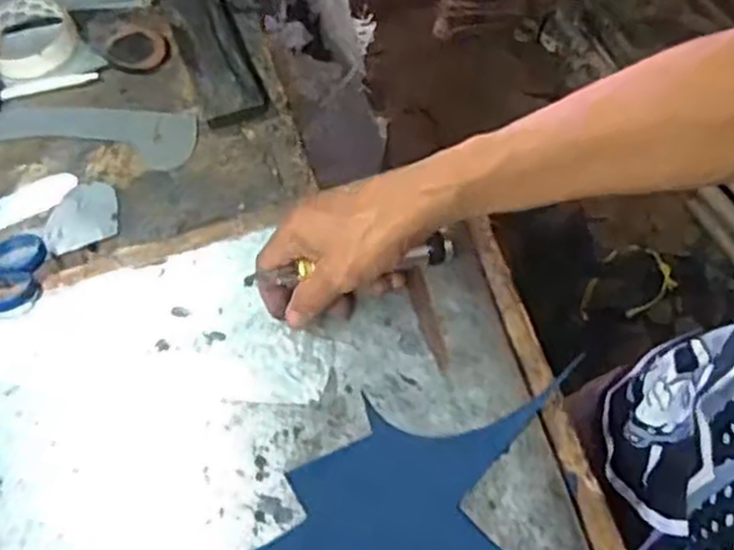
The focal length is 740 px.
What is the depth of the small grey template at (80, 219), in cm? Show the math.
Edges: (41, 229), (119, 229)
True span ≈ 6.4 cm
Span in the image = 119 - 41 = 78 px
Distance from the camera = focal length × true span / span in the image = 740 × 6.4 / 78 = 60.7 cm
